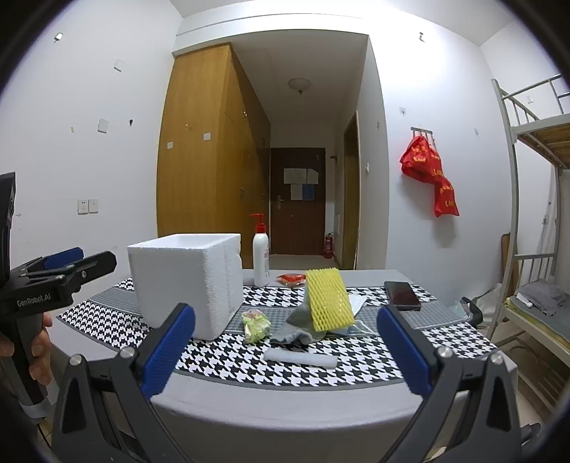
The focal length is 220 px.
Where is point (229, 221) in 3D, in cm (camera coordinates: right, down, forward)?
(-50.2, -18.7, 193.0)

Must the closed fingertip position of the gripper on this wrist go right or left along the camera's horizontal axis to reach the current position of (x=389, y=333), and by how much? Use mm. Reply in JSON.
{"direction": "right", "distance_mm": 50}

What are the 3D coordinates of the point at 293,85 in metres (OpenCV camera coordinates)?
(0.096, -2.008, 2.266)

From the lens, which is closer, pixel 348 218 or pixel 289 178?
pixel 348 218

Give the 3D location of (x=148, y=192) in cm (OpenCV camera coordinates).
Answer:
(-111.9, -40.6, 149.2)

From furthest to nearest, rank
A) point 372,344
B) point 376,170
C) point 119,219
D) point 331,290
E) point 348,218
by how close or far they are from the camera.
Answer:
point 348,218
point 376,170
point 119,219
point 331,290
point 372,344

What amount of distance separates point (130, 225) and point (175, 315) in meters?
1.635

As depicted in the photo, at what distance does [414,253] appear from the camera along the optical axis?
141.1 centimetres

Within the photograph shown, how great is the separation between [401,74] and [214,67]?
5.187 ft

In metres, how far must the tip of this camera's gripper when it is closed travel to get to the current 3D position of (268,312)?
0.341

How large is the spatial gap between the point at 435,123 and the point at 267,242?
5.464 feet

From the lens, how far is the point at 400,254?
142.3 cm

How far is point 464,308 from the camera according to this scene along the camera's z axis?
1.207m

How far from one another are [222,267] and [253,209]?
8.412 feet

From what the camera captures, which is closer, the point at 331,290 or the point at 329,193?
the point at 331,290

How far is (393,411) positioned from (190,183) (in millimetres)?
1788

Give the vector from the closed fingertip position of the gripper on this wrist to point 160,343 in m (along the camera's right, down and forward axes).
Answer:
(-0.052, 0.005, -0.057)

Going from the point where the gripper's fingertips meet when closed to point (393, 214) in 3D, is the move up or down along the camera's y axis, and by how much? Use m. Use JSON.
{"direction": "up", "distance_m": 0.232}

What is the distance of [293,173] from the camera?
3.958m

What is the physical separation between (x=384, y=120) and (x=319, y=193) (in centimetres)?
268.0

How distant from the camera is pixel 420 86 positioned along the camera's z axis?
46.17 inches

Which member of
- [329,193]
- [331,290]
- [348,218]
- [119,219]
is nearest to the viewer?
[331,290]

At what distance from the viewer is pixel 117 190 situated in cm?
113.9

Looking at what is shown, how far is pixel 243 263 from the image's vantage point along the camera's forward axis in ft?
7.967

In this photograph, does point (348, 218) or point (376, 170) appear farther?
point (348, 218)

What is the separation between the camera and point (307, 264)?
11.744 feet

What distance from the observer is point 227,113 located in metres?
1.615
